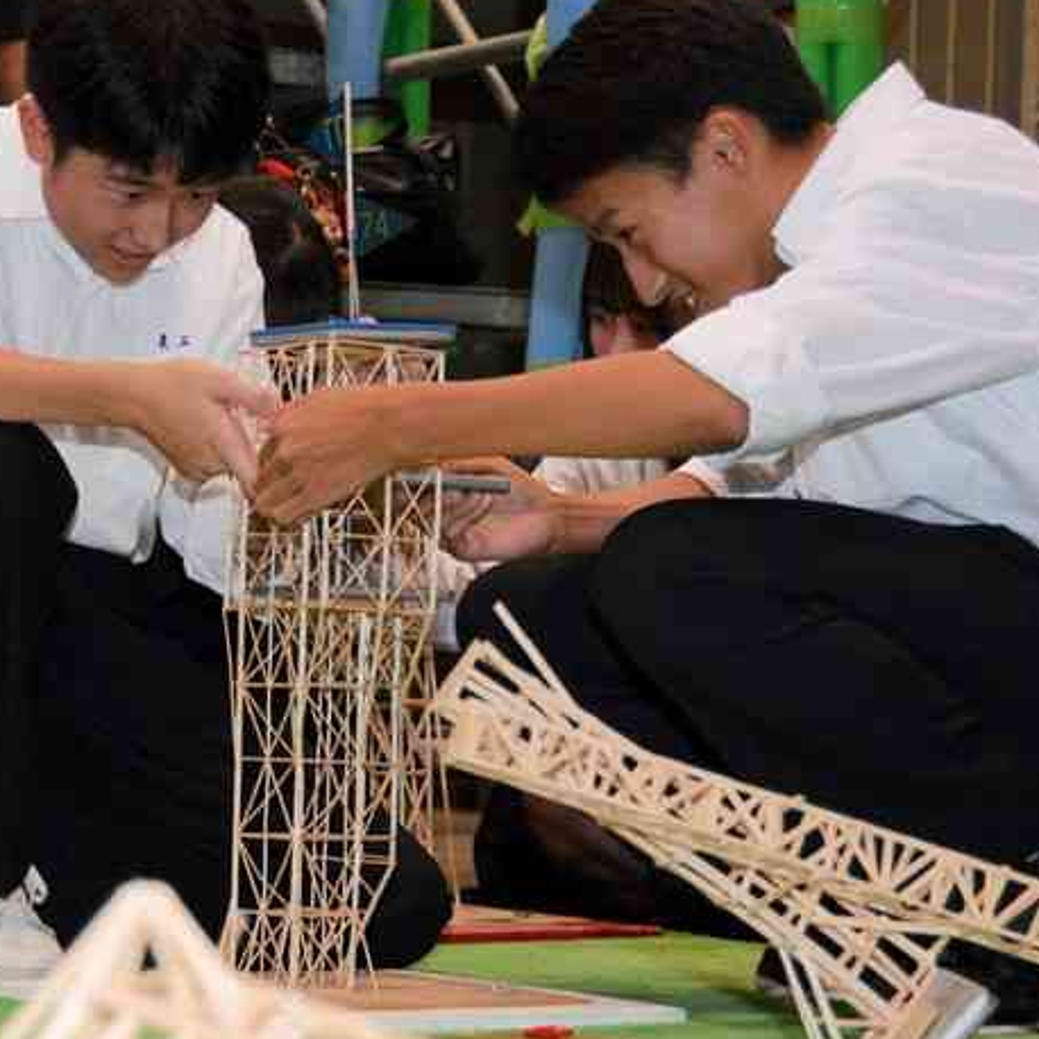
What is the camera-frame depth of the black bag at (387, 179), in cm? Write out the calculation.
Edge pixels: (262, 171), (456, 171)
Real size across the line of sight: about 27.5 cm
Size in pixels = 456 - 262 = 194 px
Focal length: about 2550 px
Distance from the camera = focal length * real size / size in pixels = 2550 * 27.5 / 194 = 361.5 cm
